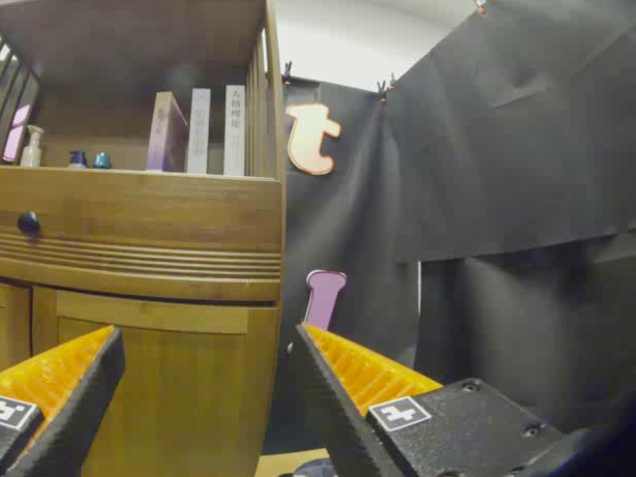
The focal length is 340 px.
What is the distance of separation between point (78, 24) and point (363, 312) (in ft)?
3.770

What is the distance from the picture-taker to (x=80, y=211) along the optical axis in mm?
282

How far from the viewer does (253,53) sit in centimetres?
58.3

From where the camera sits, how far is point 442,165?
0.898 meters

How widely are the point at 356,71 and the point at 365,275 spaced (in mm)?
948

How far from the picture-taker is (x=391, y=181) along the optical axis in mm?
1123

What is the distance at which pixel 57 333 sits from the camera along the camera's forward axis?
0.272 meters

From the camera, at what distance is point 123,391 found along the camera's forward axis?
0.962 feet

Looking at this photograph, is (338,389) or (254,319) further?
(254,319)

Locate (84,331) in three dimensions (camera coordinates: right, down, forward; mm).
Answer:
(-238, 125, 283)

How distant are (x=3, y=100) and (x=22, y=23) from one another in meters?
0.225

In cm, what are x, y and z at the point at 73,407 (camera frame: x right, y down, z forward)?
(-6.7, 6.3, 7.0)

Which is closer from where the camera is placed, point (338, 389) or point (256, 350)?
point (338, 389)

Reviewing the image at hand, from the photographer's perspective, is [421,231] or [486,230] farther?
[421,231]

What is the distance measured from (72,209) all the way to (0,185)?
0.107m

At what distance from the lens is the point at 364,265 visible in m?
1.041

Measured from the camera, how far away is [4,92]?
44.1 centimetres

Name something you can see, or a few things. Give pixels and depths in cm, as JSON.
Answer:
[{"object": "brown wooden double-door shoe cabinet", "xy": [92, 306], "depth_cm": 28.6}]
